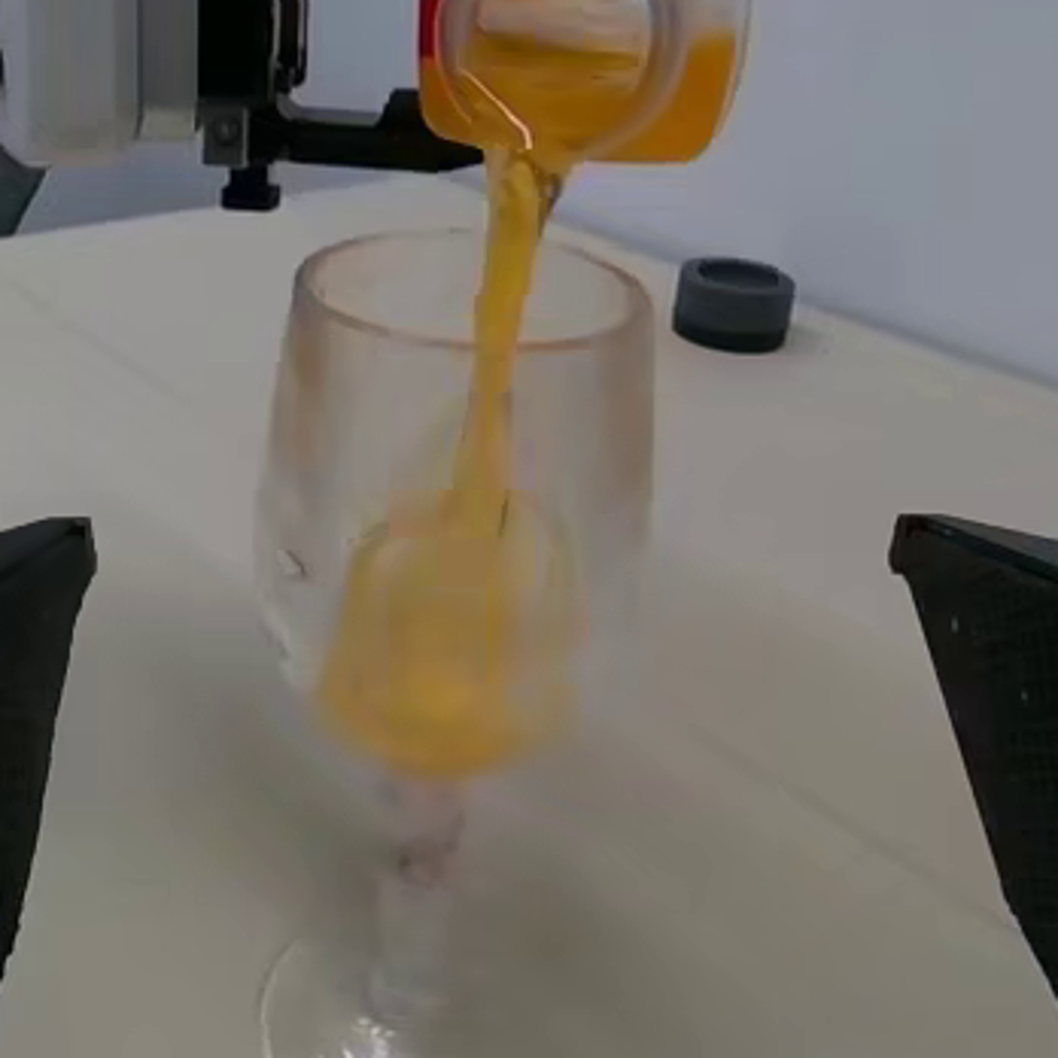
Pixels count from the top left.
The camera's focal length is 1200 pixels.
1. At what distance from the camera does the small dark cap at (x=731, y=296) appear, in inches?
25.8in
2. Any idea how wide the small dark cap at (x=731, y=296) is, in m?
0.062m
